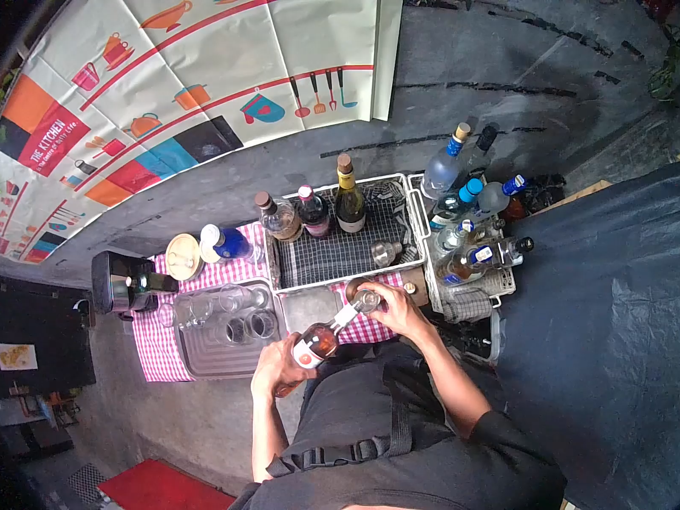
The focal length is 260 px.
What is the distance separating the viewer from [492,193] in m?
0.504

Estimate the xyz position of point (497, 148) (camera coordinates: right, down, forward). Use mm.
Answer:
(453, -315, 617)

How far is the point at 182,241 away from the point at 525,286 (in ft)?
3.700

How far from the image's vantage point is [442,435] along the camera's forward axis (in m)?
0.251

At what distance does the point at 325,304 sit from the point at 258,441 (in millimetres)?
412

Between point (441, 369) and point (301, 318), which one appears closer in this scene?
point (441, 369)

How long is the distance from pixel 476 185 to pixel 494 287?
1.267 ft

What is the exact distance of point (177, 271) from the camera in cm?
77.2

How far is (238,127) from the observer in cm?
40.1

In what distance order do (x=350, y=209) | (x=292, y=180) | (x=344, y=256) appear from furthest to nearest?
(x=344, y=256), (x=292, y=180), (x=350, y=209)

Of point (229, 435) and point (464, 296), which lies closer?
point (464, 296)

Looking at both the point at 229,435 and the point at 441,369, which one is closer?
the point at 441,369

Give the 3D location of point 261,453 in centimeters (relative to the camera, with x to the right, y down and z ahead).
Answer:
(-15.5, 36.6, 36.7)

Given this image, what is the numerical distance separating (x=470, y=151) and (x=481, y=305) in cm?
39.3

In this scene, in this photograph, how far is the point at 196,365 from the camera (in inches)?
30.18

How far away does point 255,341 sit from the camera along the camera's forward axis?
2.460ft

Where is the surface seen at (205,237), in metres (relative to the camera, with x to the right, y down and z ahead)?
(-0.321, -0.040, 0.563)

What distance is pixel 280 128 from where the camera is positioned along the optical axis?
0.432 m

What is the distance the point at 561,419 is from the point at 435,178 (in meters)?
0.758

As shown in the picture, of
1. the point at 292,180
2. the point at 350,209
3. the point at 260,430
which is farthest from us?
the point at 292,180

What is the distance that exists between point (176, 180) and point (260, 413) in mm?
517

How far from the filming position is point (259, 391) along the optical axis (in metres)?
0.420

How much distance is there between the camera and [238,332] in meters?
0.750
